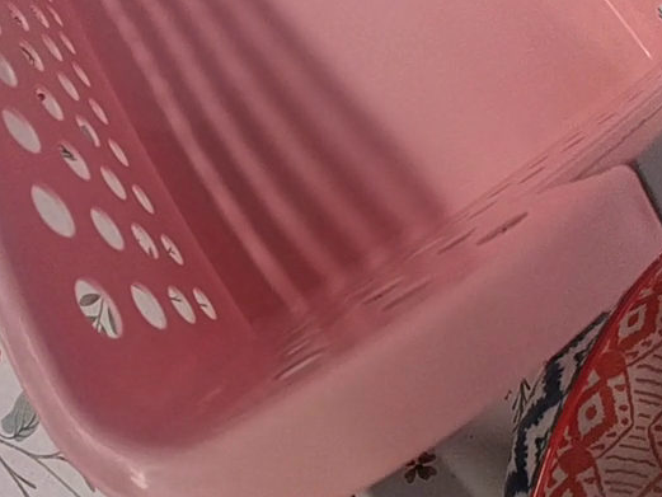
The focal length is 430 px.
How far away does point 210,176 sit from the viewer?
0.122 metres

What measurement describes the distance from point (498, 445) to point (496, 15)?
145mm

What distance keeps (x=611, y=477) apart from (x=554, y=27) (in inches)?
6.30

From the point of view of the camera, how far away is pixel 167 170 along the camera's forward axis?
0.398ft

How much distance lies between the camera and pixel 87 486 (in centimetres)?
10.7

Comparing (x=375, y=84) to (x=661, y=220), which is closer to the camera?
(x=661, y=220)

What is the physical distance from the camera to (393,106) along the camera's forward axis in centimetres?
12.8

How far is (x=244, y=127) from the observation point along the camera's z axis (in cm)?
12.4

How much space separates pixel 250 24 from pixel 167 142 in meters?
0.049

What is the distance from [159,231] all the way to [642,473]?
0.164m

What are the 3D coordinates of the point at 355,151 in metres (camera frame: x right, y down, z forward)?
(0.007, -0.028, 0.125)

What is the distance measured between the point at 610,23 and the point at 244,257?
0.168 meters

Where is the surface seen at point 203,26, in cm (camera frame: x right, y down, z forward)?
(-4.2, -7.5, 12.9)

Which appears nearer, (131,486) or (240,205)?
(131,486)

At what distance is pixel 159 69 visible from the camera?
0.126 m

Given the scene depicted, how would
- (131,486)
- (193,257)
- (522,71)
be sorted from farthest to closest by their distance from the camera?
1. (522,71)
2. (193,257)
3. (131,486)

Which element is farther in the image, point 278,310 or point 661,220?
point 278,310

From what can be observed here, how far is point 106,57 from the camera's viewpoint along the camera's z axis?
4.96 inches

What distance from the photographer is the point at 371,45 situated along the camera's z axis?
131 millimetres

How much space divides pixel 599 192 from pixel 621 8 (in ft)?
0.516

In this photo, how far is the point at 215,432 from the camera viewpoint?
0.035 metres

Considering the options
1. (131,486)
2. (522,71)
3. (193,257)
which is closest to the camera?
(131,486)

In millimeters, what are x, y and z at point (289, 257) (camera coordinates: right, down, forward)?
(-12, 2, 120)
